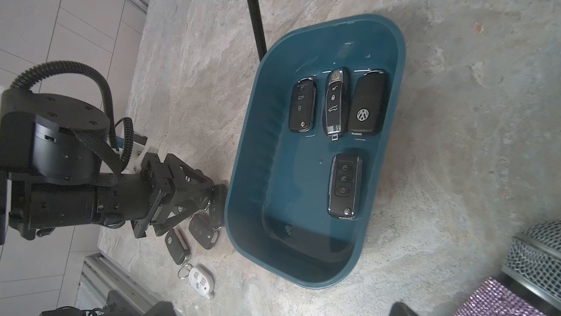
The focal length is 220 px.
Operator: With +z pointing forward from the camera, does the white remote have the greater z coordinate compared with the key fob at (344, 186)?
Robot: yes
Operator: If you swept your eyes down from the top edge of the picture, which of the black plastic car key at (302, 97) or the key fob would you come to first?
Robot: the black plastic car key
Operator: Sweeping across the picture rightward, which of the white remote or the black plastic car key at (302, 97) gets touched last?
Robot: the black plastic car key
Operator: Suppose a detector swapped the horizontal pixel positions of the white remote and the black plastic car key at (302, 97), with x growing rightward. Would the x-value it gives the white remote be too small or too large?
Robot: too large
